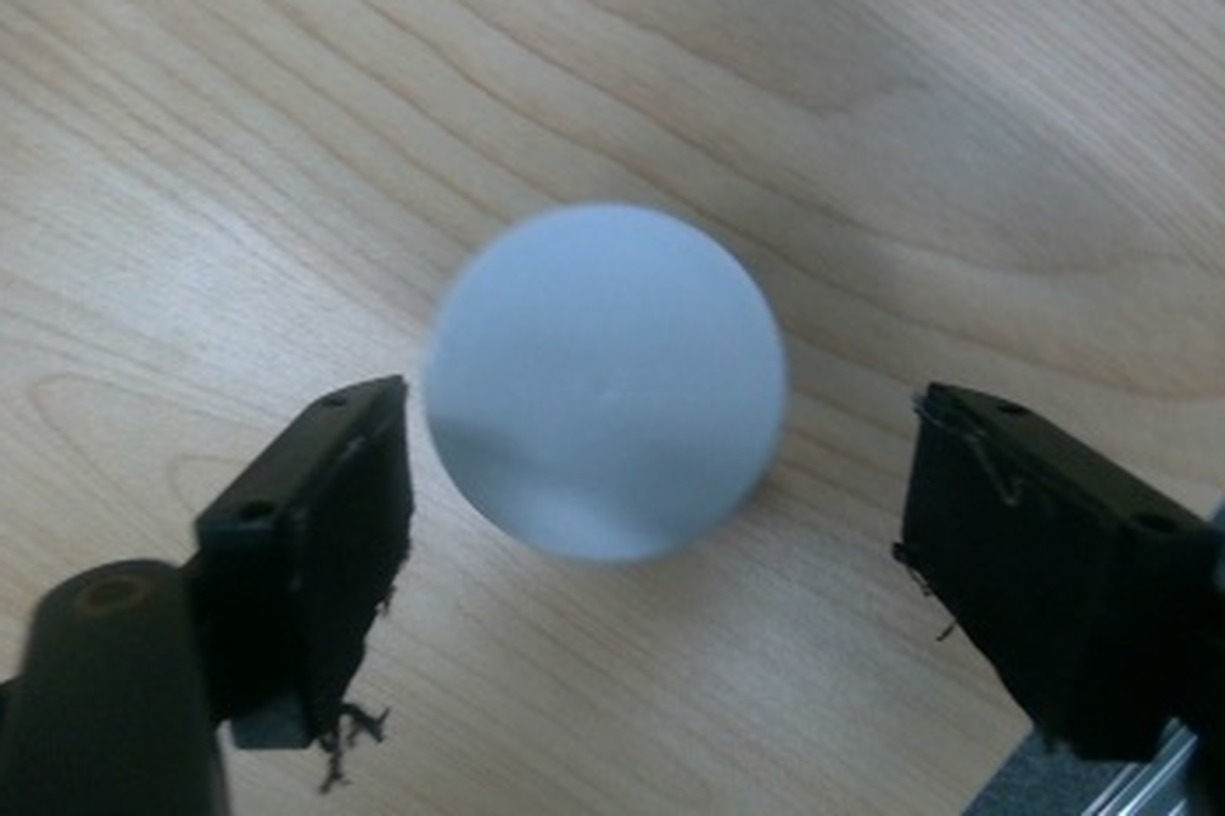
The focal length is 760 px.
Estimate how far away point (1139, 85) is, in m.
0.126
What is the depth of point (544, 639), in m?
0.149
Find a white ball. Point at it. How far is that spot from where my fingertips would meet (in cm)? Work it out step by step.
Where the fingertips would meet: at (643, 439), depth ≈ 11.2 cm
White ball: at (603, 404), depth ≈ 8.5 cm
Ahead = object depth - fingertip depth = 8.5 - 11.2 = -2.7 cm
Right of the fingertips ≈ -0.7 cm
Down from the fingertips ≈ -0.5 cm
Distance = sqrt(ahead^2 + right^2 + down^2) = sqrt((-2.7)^2 + (-0.7)^2 + (-0.5)^2) = 2.8 cm
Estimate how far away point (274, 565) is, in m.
0.065
